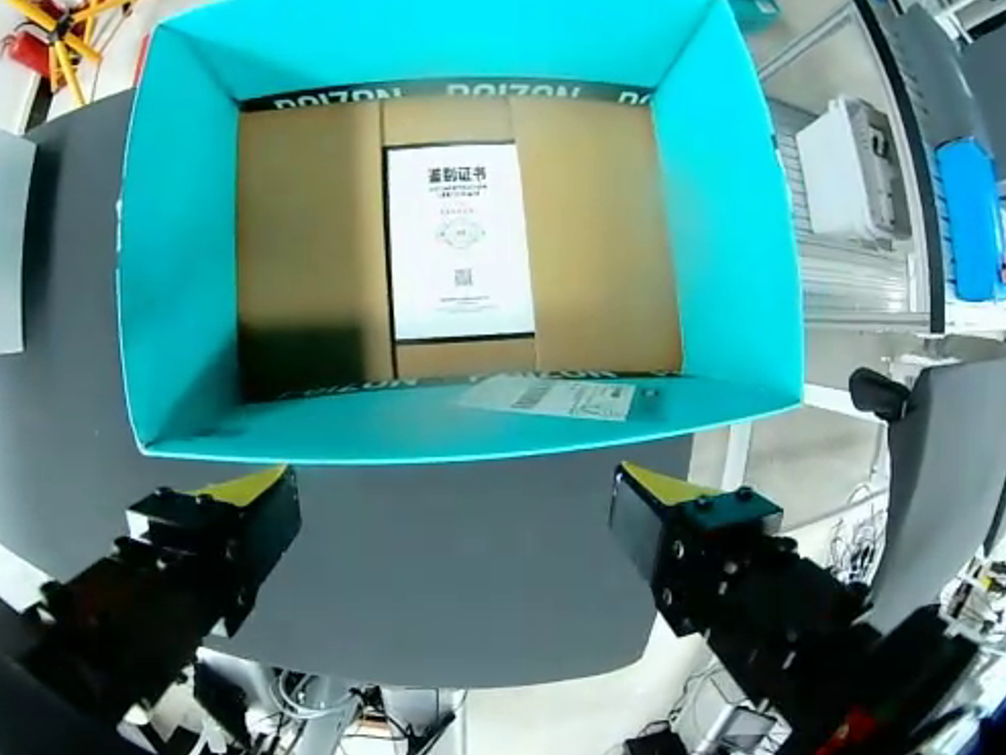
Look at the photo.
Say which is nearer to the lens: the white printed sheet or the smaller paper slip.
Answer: The smaller paper slip
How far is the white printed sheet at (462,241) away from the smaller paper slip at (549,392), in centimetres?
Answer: Approximately 14.6 cm
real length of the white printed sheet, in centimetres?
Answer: Approximately 16.7 cm
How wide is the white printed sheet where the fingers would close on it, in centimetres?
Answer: Approximately 11.3 cm
